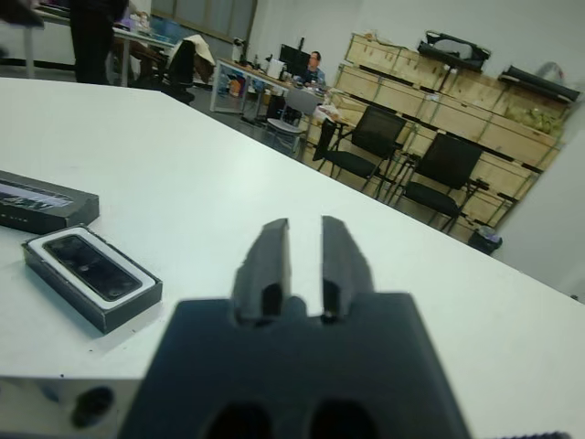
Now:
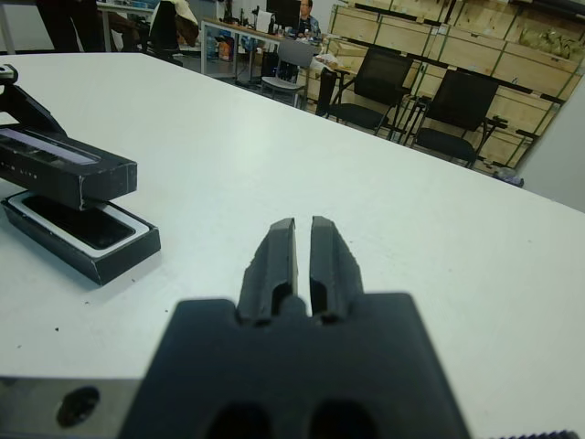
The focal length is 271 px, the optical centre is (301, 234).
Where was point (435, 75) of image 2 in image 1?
[426, 136]
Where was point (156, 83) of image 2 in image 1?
[170, 125]
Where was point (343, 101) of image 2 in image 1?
[340, 148]
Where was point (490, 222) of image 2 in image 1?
[461, 292]
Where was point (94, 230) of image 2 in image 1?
[105, 280]
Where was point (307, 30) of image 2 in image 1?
[314, 81]
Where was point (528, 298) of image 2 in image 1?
[488, 372]
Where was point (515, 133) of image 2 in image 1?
[497, 195]
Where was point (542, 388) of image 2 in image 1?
out of view
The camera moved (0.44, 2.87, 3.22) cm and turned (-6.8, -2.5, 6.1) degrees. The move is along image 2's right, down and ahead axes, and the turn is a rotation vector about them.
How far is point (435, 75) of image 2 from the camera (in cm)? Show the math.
Match in image 1: (426, 136)
Lens distortion: small
Corrected for the turn = (426, 136) rotated by (6.8, 2.5, -6.1) degrees = (434, 80)
Parallax in y = 80 - 75 = 5 px, too small to triangulate
Estimated depth ≈ 225.9 cm
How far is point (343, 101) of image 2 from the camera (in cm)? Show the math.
Match in image 1: (340, 148)
Lens distortion: small
Corrected for the turn = (340, 148) rotated by (6.8, 2.5, -6.1) degrees = (343, 106)
Parallax in y = 106 - 101 = 5 px, too small to triangulate
Estimated depth ≈ 252.7 cm
